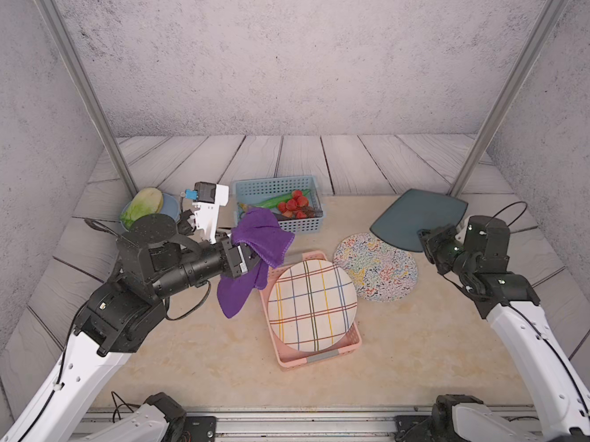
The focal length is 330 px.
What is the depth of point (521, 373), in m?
0.47
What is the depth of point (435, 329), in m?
0.91
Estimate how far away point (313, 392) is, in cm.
80.8
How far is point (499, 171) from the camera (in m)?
1.02
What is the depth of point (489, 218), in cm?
59.8
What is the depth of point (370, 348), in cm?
88.1
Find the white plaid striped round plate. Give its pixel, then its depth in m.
(312, 305), 0.905 m
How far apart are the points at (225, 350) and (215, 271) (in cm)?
46.3
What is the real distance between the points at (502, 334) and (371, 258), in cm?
55.2
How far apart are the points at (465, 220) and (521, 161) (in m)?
0.33
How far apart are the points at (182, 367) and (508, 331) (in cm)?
71.5
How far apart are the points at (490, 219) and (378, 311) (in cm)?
45.0
